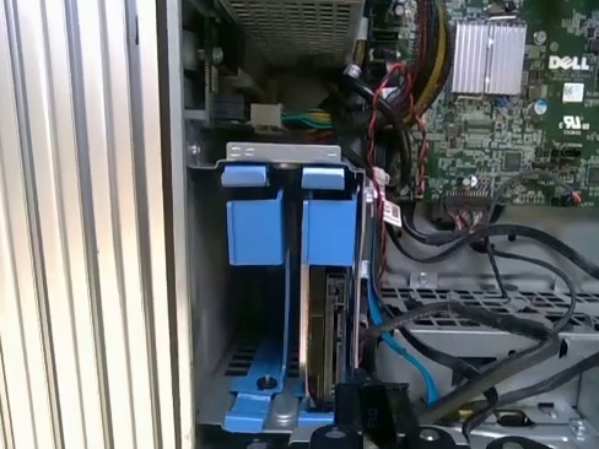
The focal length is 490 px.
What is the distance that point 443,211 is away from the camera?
0.321 meters

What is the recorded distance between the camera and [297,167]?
0.193m

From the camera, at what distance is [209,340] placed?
0.781 ft

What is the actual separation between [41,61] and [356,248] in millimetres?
277

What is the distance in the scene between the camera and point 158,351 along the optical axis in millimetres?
372

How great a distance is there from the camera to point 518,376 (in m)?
0.249

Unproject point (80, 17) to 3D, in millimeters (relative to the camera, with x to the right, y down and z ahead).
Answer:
(-147, -139, 344)

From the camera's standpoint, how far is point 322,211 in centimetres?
19.1

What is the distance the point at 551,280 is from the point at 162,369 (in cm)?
29.7

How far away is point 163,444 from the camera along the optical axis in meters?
0.380

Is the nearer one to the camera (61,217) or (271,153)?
(271,153)

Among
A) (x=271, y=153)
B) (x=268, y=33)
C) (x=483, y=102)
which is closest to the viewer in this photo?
(x=271, y=153)

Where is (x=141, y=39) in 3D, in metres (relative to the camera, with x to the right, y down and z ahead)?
(-0.107, -0.126, 0.346)

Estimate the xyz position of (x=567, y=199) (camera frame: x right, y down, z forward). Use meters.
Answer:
(0.175, -0.017, 0.306)

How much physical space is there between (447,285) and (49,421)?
1.064ft

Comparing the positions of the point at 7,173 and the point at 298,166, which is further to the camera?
the point at 7,173

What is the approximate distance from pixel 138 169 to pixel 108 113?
4.3 centimetres

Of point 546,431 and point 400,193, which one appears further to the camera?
point 400,193

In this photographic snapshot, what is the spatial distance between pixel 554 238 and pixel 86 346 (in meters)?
0.352

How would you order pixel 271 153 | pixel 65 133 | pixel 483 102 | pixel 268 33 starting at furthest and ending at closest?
1. pixel 65 133
2. pixel 483 102
3. pixel 268 33
4. pixel 271 153

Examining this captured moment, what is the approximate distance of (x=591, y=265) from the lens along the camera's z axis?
316mm

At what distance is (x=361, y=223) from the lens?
193mm

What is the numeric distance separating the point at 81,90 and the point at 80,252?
114mm
